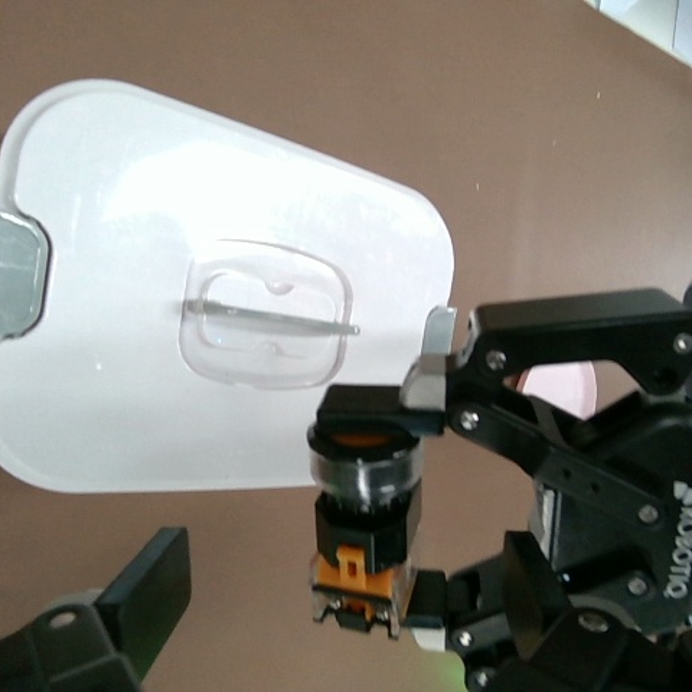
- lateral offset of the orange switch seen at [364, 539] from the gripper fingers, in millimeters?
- Looks like 5 millimetres to the right.
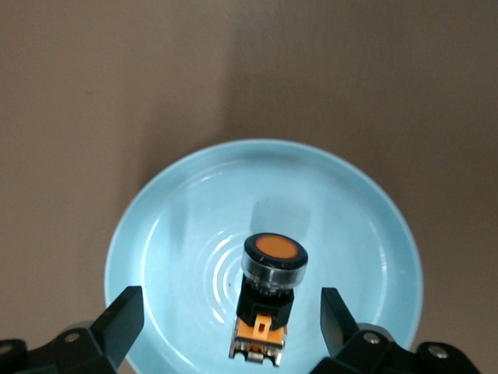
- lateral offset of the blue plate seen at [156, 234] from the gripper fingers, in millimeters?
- Looks like 48 millimetres to the left.
